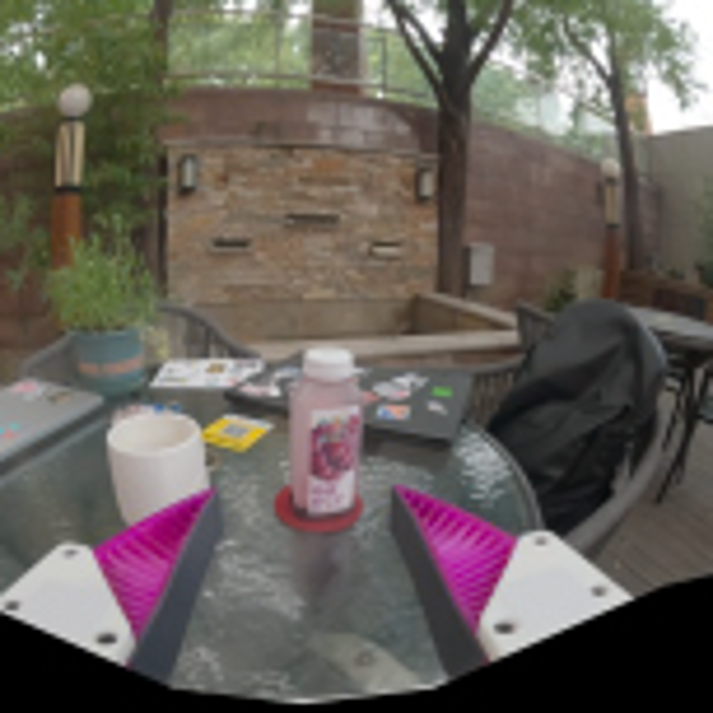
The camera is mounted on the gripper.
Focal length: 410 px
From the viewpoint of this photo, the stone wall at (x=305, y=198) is 3.3 metres away.
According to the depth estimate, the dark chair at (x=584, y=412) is 0.6 metres from the camera.
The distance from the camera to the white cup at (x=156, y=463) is 0.3 metres.
